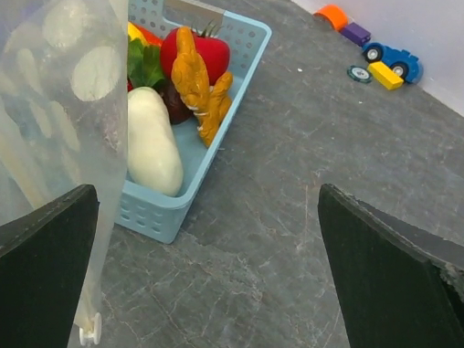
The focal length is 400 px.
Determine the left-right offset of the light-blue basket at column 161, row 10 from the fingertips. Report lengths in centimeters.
left by 6.4 cm
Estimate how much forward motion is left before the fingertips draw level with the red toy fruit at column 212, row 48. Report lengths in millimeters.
approx. 285 mm
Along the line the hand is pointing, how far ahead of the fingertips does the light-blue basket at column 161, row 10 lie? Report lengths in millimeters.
approx. 374 mm
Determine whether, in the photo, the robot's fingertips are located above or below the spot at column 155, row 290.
above
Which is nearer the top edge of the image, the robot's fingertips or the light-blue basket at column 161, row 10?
the light-blue basket at column 161, row 10
